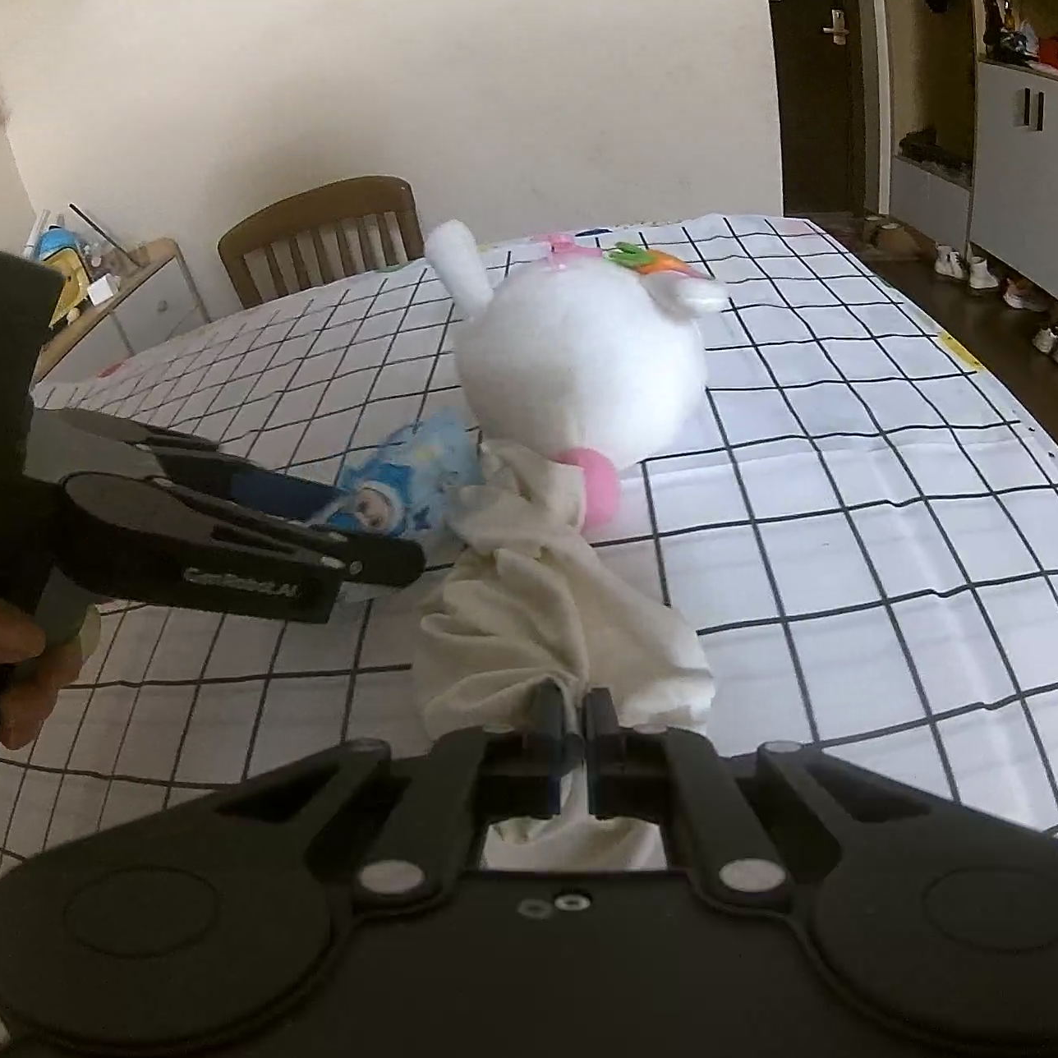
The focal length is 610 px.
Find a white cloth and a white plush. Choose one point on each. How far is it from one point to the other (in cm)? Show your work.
White cloth: at (530, 608), depth ≈ 16.4 cm
White plush: at (585, 352), depth ≈ 21.4 cm
Difference across the image ≈ 9.0 cm
Depth difference = 21.4 − 16.4 = 5.0 cm
Total distance = √(difference across the image² + depth difference²) = √(9.0² + 5.0²) = 10.3 cm
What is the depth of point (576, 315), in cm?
21.1
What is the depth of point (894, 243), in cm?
211.8
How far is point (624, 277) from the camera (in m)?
0.212
